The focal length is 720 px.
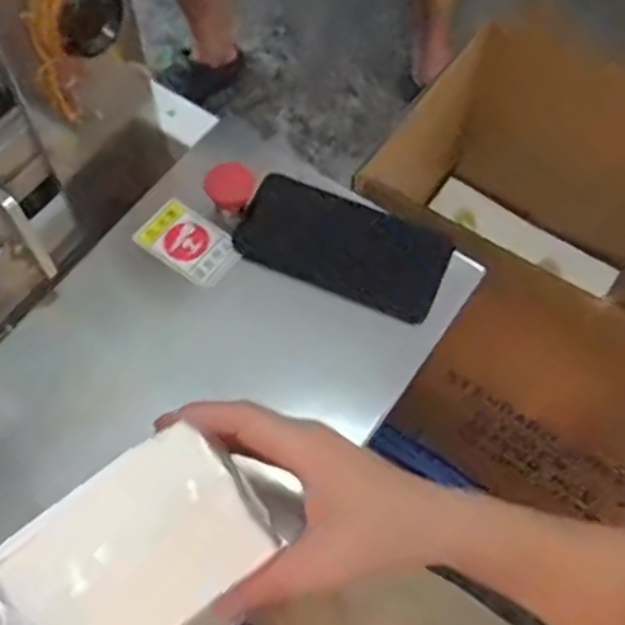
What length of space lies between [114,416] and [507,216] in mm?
558

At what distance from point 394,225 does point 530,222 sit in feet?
1.433

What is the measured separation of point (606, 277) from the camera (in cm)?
93.1

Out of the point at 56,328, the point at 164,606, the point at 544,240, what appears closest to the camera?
the point at 164,606

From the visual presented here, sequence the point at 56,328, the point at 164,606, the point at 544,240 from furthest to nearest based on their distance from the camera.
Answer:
1. the point at 544,240
2. the point at 56,328
3. the point at 164,606

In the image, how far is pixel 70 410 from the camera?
706mm

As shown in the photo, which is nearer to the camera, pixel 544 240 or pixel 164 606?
pixel 164 606

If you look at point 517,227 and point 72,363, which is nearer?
point 72,363

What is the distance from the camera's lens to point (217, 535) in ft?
1.114

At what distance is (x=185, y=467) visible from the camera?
34.6cm

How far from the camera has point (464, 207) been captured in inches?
37.49

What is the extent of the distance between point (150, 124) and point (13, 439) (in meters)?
0.340

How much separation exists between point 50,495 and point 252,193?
37.8 cm

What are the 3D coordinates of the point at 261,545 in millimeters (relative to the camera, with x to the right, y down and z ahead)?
(-24, 108, 337)

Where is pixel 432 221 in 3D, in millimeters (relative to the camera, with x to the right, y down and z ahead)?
(102, -78, 620)

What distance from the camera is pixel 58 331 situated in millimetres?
688

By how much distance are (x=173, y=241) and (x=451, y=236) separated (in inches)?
9.15

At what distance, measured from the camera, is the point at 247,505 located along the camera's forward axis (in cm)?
34.0

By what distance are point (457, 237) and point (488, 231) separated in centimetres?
35.5

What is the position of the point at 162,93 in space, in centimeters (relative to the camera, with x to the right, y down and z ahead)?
(-13.3, -19.6, 62.6)

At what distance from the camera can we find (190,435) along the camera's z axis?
1.147 feet

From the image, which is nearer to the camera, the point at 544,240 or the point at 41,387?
the point at 41,387

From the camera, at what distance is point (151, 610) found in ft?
1.082
